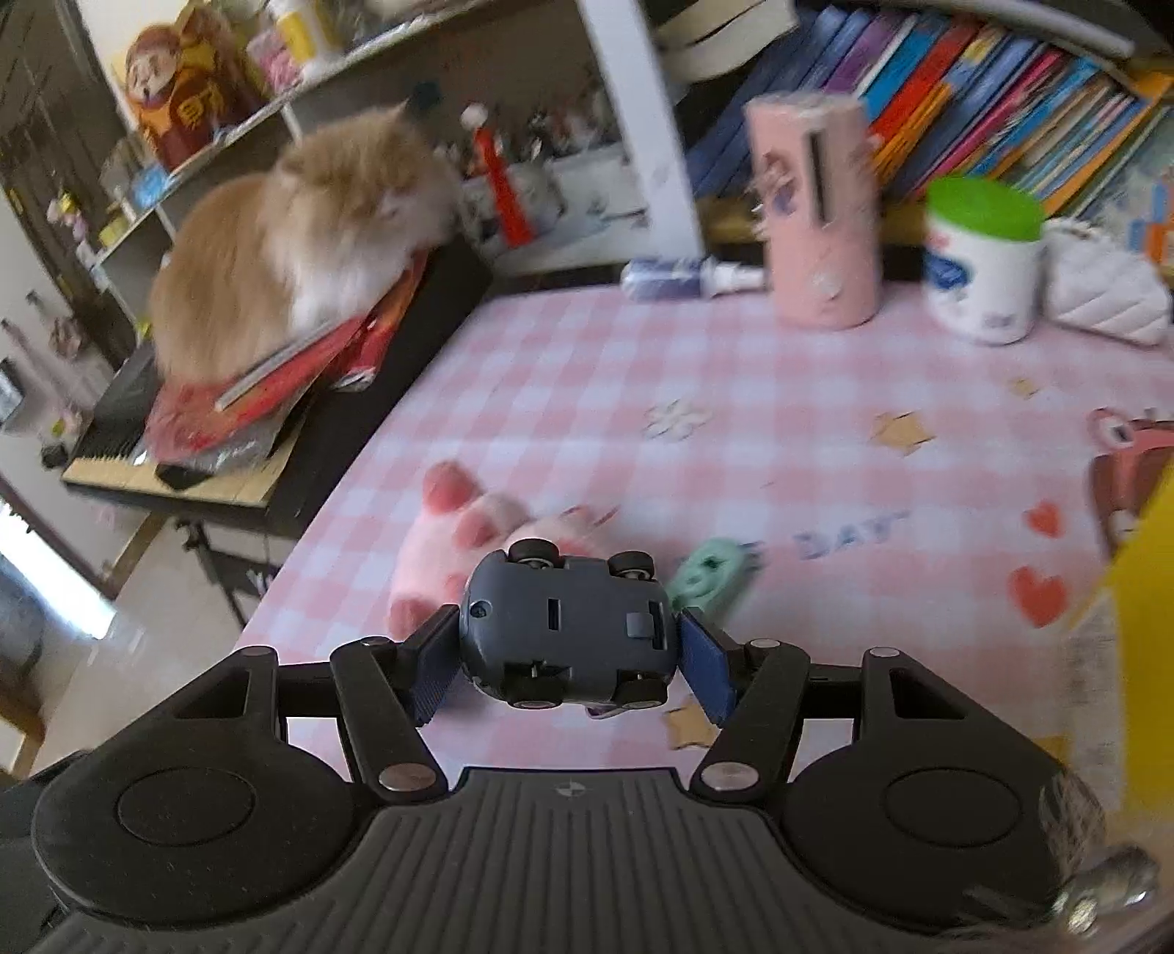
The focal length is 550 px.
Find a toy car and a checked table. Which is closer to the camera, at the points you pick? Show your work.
Toy car: pixel (569, 624), depth ≈ 12.1 cm
Checked table: pixel (808, 382), depth ≈ 32.4 cm
Compare the depths: 12.1 < 32.4
Closer to the camera: toy car
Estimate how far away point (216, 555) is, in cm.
105.4
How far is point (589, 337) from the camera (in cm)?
43.2
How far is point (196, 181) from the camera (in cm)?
67.0
